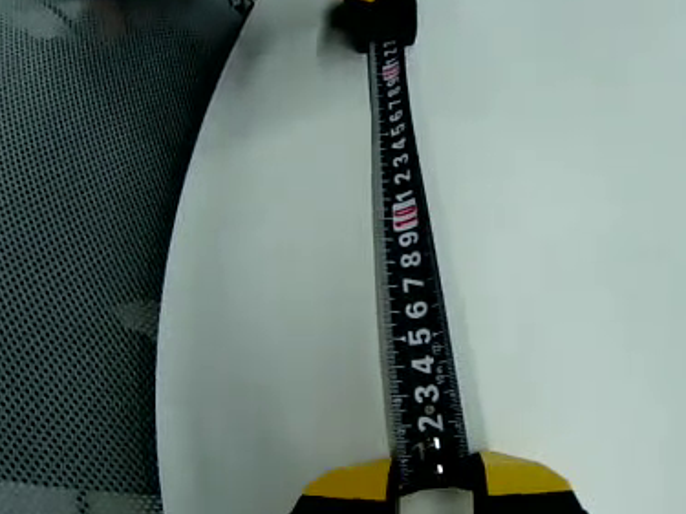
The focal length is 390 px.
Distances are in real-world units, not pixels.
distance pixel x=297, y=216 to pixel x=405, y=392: 0.097 m.
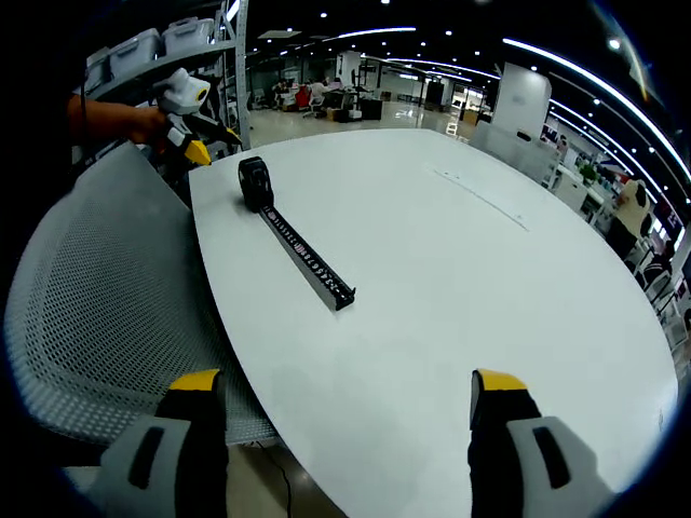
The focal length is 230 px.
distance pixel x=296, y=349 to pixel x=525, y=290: 0.333 m.
